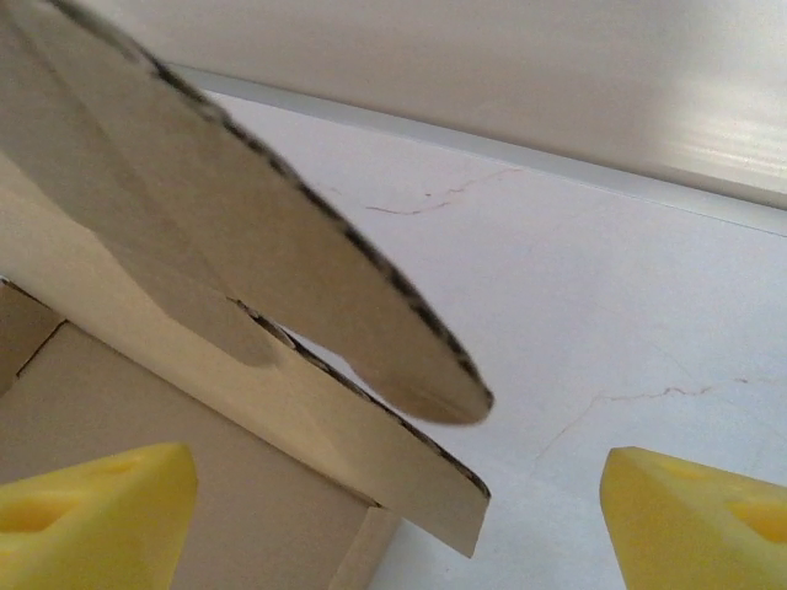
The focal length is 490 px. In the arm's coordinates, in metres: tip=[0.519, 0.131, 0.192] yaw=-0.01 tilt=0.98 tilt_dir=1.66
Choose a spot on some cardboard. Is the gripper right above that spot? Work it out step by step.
Cardboard: pixel (272, 519)
Where the gripper would land: (445, 524)
Error right in the image: about -0.094 m
Error up in the image: about 0.002 m
Image right, in the arm's axes = (cos(yaw), sin(yaw)) = (cos(-0.01), sin(-0.01)) = (1.000, -0.010)
Image up, in the arm's axes = (-sin(yaw), cos(yaw)) = (0.010, 1.000)
Move = error right * image right + error up * image up = -0.094 * (1.000, -0.010) + 0.002 * (0.010, 1.000) = (-0.094, 0.003) m
New position = tip + move = (0.519, 0.131) + (-0.094, 0.003) = (0.425, 0.134) m
Distance to move = sqrt((-0.094)^2 + 0.003^2) = 0.094 m
Lined up (within 0.02 m)? 0.094 >= 0.02, so no
